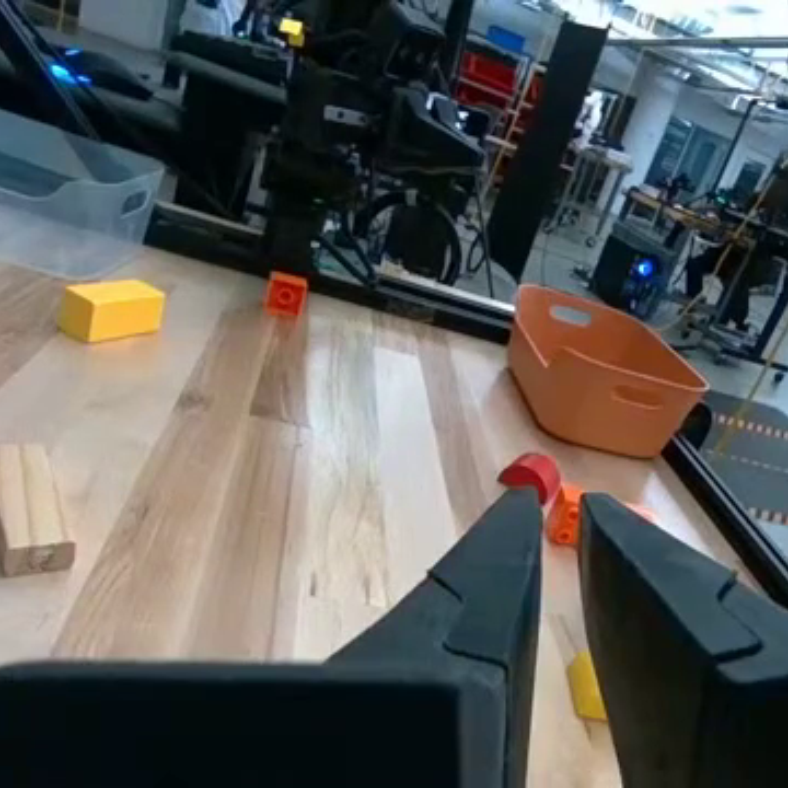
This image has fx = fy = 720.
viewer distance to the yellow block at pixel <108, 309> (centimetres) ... 47.1
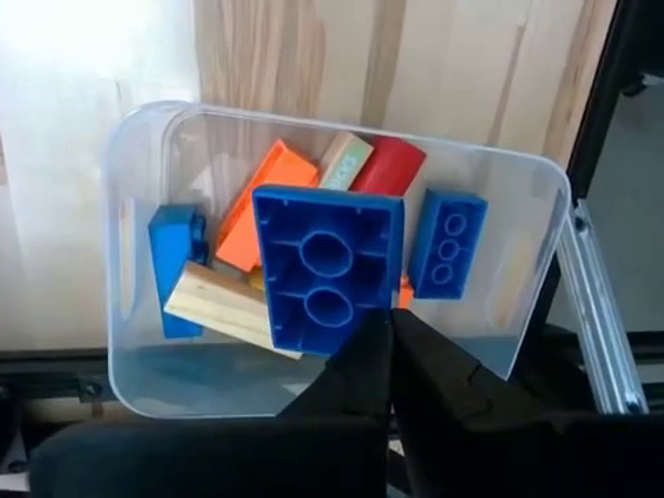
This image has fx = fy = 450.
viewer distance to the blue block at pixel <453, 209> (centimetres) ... 26.2
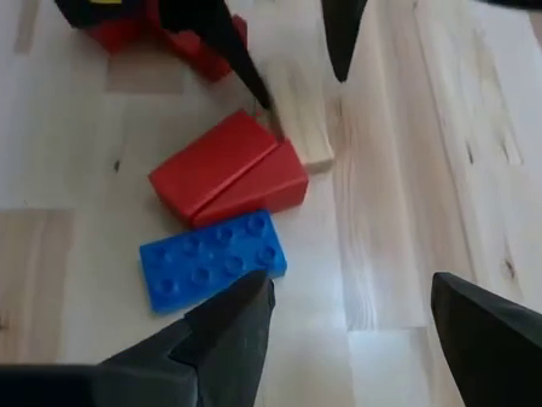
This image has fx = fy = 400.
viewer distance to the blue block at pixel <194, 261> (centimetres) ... 18.5
